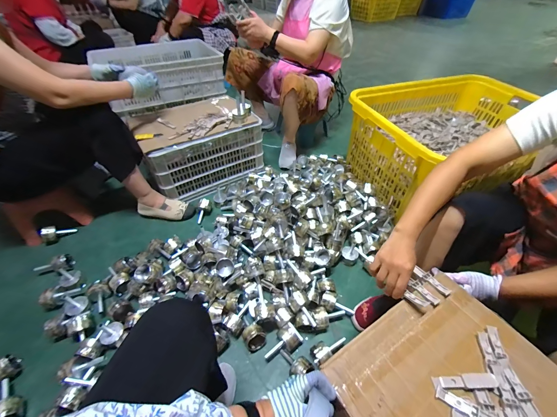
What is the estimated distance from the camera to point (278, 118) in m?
1.613

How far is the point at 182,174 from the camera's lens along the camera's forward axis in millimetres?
1089

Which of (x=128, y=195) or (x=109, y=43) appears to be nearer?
(x=128, y=195)

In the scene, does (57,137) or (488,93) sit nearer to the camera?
(57,137)

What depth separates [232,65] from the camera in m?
1.375

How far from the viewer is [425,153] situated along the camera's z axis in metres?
0.776

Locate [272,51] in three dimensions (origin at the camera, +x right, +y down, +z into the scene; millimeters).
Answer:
(-31, -781, 1228)

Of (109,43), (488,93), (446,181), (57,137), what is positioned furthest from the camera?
(109,43)

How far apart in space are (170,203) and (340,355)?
2.955 ft

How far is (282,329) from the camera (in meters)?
0.738

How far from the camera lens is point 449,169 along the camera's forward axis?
0.553 metres

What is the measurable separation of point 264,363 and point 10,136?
3.584 ft

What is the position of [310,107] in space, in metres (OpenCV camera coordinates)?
(0.152, -0.486, 1.184)

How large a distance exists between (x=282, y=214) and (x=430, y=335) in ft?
1.804

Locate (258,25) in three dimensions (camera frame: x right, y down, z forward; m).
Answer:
(-0.089, -0.810, 1.094)

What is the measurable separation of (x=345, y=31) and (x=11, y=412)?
1.768m

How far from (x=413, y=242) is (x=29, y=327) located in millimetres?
1151

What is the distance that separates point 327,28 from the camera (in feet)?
3.584

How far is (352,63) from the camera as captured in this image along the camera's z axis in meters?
2.184

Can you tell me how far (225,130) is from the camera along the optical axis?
3.510 feet

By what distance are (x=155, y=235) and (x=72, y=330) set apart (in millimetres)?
428

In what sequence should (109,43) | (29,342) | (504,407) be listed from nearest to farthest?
(504,407)
(29,342)
(109,43)

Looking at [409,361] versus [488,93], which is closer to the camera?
[409,361]
